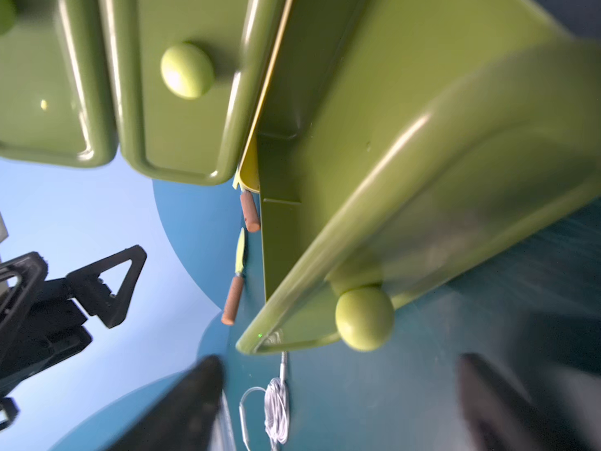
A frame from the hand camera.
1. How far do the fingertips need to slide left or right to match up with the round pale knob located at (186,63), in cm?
Left: 7cm.
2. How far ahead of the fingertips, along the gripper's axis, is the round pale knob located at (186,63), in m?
About 0.09m.
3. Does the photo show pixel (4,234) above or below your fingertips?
Above.
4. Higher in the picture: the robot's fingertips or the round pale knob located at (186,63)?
The round pale knob located at (186,63).
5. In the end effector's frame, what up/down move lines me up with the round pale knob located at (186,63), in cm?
Up: 9cm.
